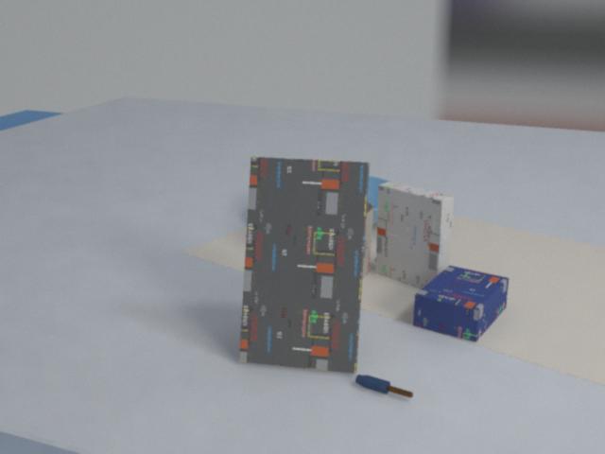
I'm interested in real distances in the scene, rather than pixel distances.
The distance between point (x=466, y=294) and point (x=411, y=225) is 9 centimeters.
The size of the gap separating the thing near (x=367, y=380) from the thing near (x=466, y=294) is 10 centimeters.
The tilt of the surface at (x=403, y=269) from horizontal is 90°.
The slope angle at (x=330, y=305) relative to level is 72°.
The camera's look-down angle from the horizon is 19°.
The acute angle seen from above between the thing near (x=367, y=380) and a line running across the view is 31°.
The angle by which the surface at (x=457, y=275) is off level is 0°.
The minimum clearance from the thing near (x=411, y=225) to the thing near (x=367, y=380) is 16 centimeters.
